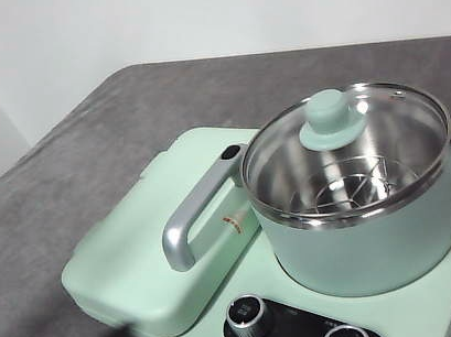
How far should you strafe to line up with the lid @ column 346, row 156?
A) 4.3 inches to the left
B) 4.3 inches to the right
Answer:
B
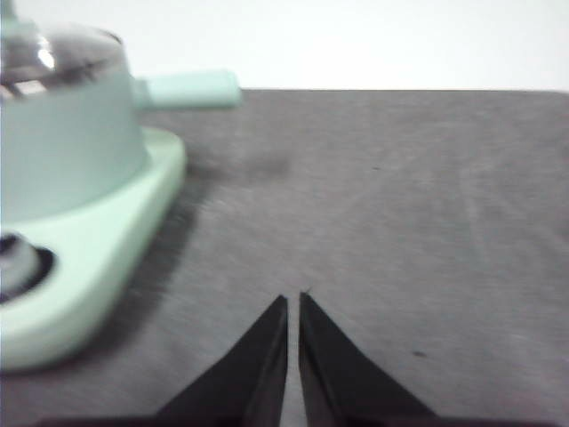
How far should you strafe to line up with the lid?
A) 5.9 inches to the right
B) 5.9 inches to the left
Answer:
B
